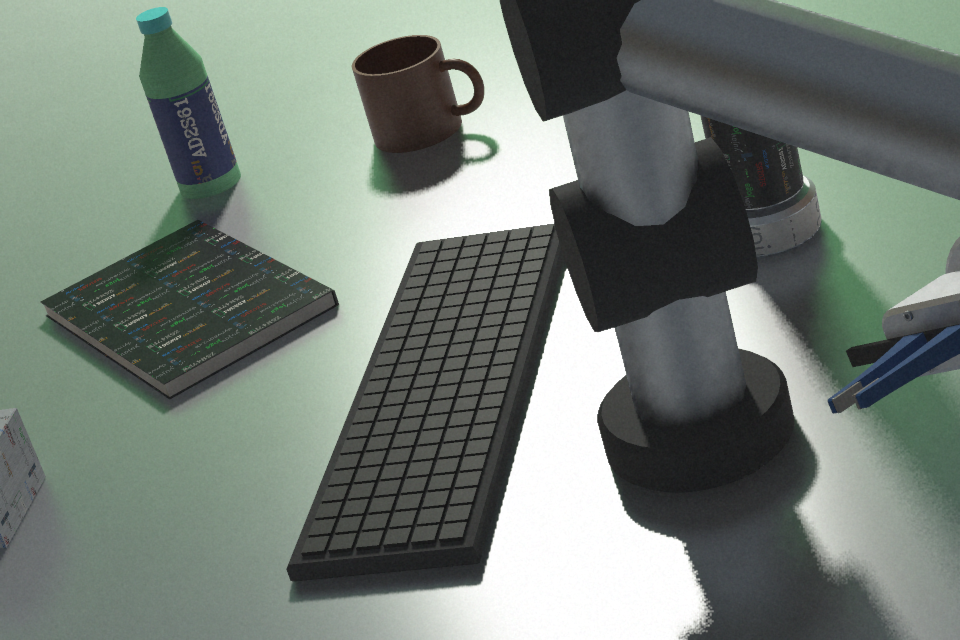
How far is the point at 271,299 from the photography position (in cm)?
172.7

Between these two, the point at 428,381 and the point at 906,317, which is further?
the point at 428,381

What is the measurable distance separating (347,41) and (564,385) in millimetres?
806

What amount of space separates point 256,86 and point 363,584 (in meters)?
0.919

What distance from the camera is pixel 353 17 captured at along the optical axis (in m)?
2.289

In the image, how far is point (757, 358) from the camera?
142.8 centimetres

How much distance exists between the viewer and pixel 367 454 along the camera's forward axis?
148.1cm

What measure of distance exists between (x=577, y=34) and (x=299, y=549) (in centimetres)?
40.7

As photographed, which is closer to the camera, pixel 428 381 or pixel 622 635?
pixel 622 635

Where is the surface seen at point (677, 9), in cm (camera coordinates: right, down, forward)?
(11.2, -17.6, 120.4)

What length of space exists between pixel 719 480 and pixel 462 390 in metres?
0.235

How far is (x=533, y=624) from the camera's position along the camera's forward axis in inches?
51.05

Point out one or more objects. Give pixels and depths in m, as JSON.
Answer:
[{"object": "keyboard", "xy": [435, 410], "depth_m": 1.509}, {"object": "book", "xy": [188, 307], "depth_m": 1.752}]

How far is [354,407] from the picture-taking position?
1.547 metres

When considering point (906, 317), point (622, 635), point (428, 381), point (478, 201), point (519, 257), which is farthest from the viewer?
point (478, 201)

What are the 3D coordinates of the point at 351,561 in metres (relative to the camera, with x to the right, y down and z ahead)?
(-0.083, 0.157, 1.381)

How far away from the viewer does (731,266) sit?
131.9 cm

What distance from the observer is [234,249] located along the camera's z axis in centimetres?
182.6
